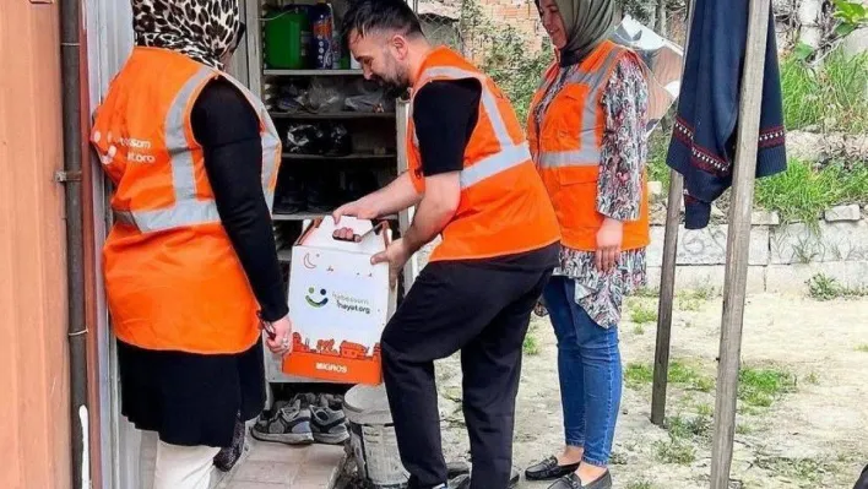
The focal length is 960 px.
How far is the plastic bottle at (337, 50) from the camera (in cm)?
453.9
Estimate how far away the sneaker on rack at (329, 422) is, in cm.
414.1
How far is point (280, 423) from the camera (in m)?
4.109
